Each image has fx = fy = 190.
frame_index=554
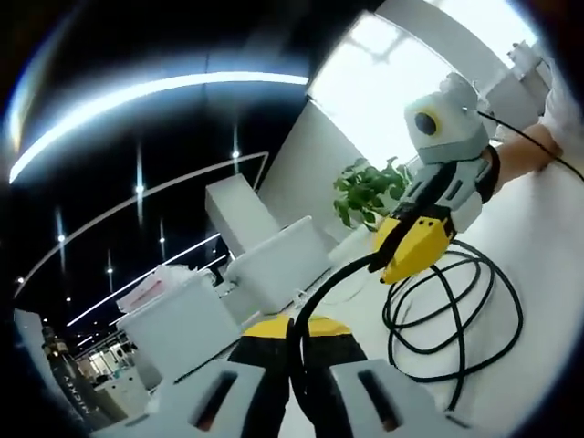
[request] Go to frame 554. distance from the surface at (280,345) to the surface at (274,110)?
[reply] 3.24 meters.
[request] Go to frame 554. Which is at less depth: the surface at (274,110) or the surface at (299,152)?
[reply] The surface at (274,110).
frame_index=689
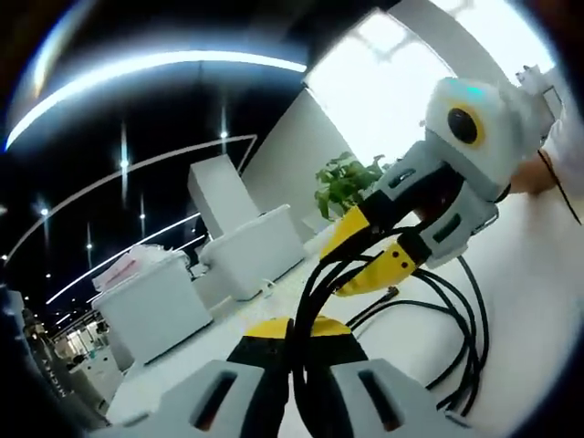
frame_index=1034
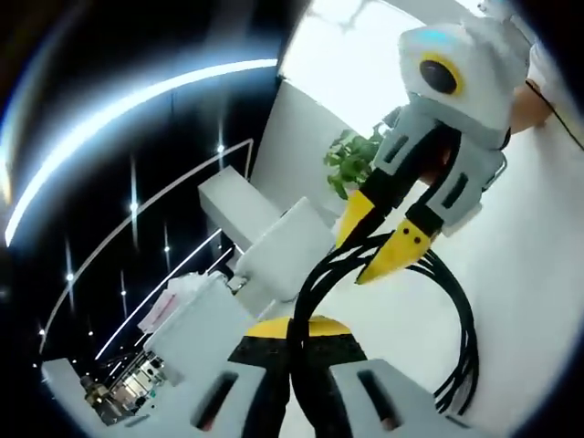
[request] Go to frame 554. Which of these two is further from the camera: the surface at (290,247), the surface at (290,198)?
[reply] The surface at (290,198).
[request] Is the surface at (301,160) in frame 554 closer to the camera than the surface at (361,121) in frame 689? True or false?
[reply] False.
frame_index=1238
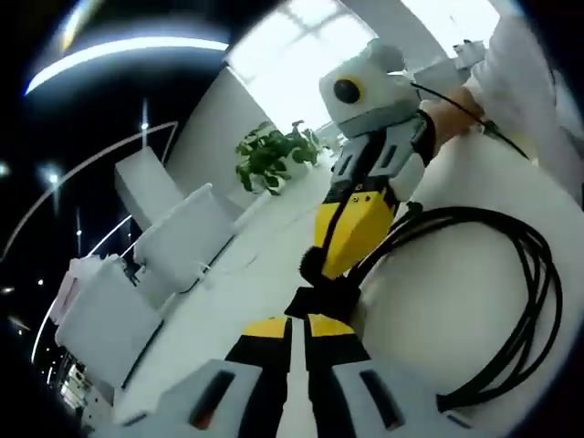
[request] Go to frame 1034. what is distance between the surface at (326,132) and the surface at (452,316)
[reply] 2.90 meters.
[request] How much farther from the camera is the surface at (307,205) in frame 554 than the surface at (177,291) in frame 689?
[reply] 3.17 meters.
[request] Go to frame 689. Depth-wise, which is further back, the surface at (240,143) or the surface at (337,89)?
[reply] The surface at (240,143).
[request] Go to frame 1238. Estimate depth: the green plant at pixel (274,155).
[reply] 0.79 meters.
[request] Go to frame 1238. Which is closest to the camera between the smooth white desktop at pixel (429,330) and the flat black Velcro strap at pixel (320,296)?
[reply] The smooth white desktop.
